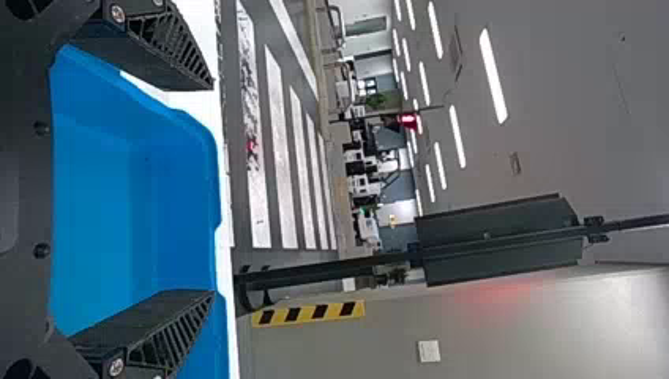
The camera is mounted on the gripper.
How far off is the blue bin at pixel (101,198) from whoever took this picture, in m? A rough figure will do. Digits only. 0.34
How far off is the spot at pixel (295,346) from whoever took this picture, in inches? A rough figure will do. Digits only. 91
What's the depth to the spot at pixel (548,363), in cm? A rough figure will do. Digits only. 205
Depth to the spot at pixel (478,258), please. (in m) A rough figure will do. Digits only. 1.59
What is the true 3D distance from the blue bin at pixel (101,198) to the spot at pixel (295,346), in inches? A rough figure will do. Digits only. 88
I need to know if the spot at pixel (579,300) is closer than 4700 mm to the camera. yes
